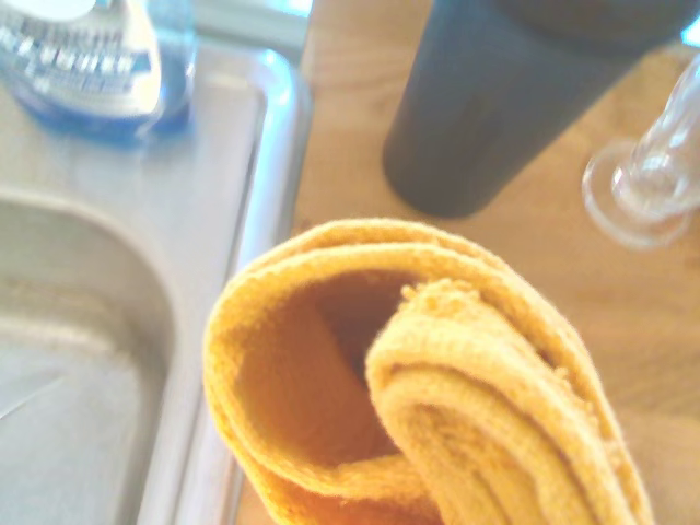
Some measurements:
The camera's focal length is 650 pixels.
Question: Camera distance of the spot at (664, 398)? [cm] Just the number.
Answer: 37.0

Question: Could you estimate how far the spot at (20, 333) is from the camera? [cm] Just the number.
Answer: 49.9

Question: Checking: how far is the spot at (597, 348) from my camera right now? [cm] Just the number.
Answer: 37.2

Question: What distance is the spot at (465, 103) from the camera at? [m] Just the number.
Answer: 0.267

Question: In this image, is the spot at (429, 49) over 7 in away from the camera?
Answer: yes

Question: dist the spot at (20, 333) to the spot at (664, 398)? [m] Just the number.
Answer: 0.446

